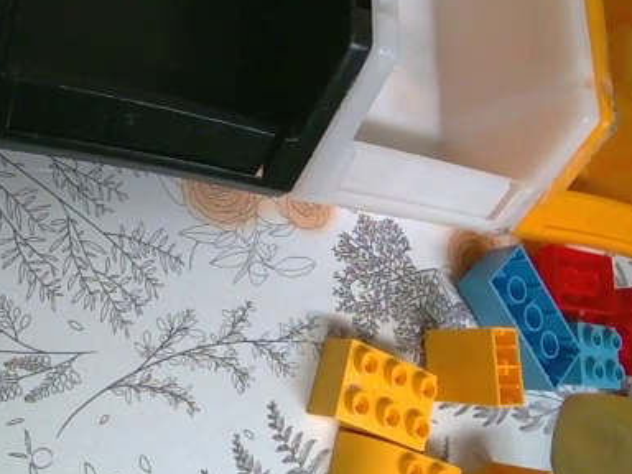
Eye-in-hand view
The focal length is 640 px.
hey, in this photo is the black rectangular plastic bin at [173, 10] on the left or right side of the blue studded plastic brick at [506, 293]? left
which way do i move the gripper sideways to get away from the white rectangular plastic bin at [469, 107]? left
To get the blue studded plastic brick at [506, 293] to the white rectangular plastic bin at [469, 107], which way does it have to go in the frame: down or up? up
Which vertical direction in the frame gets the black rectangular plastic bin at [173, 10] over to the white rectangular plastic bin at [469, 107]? down
